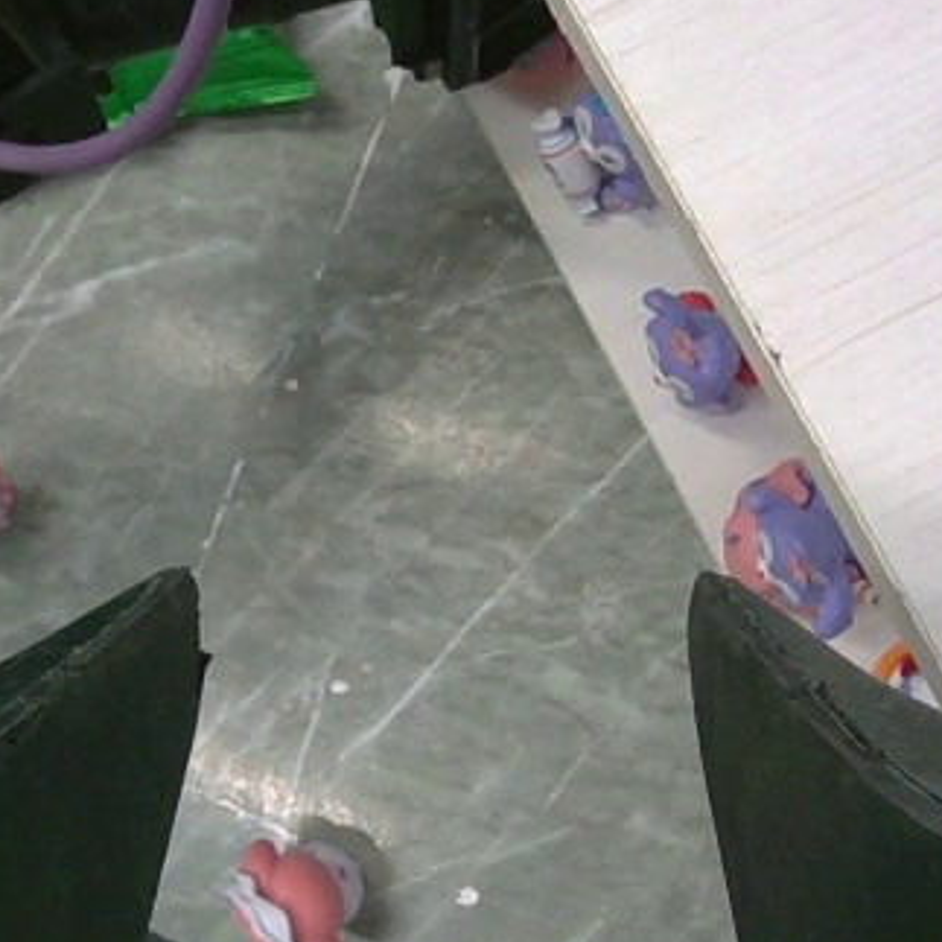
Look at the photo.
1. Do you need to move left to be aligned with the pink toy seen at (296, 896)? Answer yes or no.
Yes
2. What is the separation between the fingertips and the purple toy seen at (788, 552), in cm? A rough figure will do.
~25 cm
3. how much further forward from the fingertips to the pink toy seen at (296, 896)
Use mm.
~76 mm
